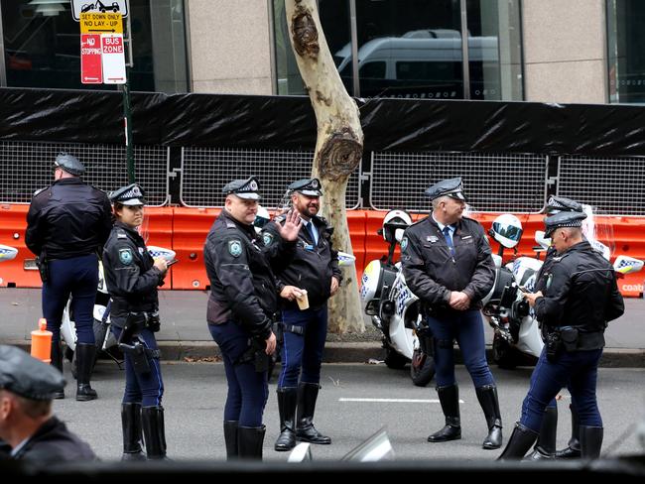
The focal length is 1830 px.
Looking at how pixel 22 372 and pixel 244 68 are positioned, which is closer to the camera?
pixel 22 372

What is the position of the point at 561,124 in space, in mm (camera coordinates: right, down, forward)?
(3117, -1536, 23858)

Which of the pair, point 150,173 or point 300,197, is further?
point 150,173

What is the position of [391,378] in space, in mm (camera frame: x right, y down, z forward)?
(641, 1269, 16987)

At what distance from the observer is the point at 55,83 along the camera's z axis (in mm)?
25322

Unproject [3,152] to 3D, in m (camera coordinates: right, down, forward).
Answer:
(-4.07, -1.15, 23.30)

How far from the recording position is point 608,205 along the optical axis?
80.0 feet

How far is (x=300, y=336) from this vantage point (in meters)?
13.1

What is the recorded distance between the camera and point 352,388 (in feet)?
53.6

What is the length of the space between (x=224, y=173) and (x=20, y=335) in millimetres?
5942

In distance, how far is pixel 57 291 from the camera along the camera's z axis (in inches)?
599

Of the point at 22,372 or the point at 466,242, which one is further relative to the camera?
the point at 466,242

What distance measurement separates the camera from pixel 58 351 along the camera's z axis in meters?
15.6

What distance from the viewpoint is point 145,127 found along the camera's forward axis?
23.3 meters

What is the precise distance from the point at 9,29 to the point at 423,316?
1260cm

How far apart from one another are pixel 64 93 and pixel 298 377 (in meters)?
10.7

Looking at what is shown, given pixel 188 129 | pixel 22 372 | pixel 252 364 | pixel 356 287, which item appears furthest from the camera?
pixel 188 129

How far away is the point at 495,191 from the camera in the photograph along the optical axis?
24.2m

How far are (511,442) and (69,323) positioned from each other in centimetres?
577

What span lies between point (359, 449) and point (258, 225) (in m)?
10.4

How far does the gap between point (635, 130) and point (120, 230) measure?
1300 cm

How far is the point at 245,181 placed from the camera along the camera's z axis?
1141 centimetres

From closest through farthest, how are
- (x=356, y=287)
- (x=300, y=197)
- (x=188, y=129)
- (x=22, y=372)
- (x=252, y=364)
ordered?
(x=22, y=372) < (x=252, y=364) < (x=300, y=197) < (x=356, y=287) < (x=188, y=129)
